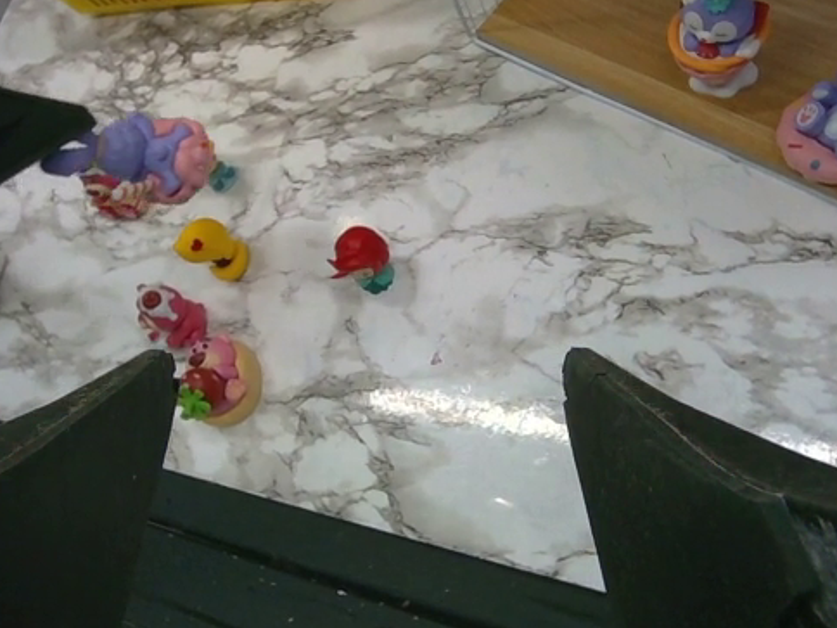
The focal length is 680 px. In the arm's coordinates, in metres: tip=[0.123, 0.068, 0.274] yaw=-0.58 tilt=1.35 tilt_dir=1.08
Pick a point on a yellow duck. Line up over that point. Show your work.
Yellow duck: pixel (203, 241)
Where the gripper would land: (577, 510)
Error right in the picture ~ -0.230 m
Error up in the picture ~ 0.192 m
Picture right, in the arm's axes = (cos(yaw), sin(yaw)) = (cos(-0.58), sin(-0.58)) = (0.836, -0.548)
Picture up, in the arm's axes = (-sin(yaw), cos(yaw)) = (0.548, 0.836)
Move = error right * picture right + error up * picture up = -0.230 * (0.836, -0.548) + 0.192 * (0.548, 0.836) = (-0.087, 0.287) m
Target = tip + move = (0.123, 0.068) + (-0.087, 0.287) = (0.036, 0.355) m
Length of the move = sqrt((-0.087)**2 + 0.287**2) = 0.300 m
Lined up before moving (within 0.02 m)? 0.300 >= 0.02, so no
